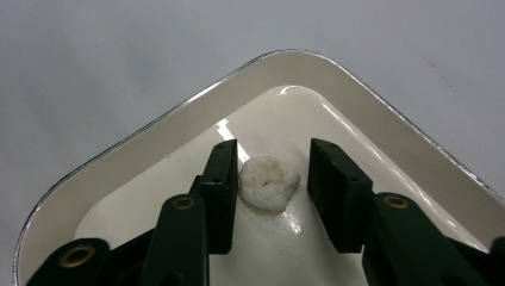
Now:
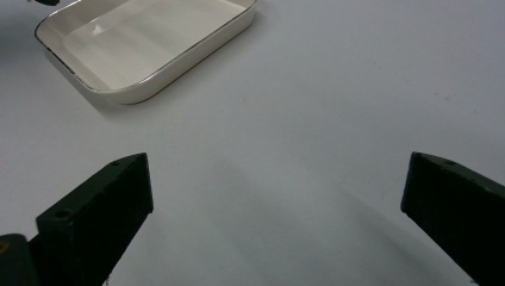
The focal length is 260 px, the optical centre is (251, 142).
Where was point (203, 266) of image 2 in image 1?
out of view
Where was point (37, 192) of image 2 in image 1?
out of view
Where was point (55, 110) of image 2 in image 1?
out of view
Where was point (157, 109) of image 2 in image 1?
out of view
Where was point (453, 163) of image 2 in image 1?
on the gripper
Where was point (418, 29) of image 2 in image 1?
out of view
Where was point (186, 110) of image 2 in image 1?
out of view
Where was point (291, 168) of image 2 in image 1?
out of view
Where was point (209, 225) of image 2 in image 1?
out of view
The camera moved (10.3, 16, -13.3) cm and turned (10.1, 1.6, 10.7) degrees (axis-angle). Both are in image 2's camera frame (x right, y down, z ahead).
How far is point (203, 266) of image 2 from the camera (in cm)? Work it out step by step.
Match in image 1: out of view, so can't triangulate
Estimated depth ≈ 11.1 cm
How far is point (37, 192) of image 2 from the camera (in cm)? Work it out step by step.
Match in image 1: out of view, so can't triangulate
Estimated depth ≈ 14.3 cm
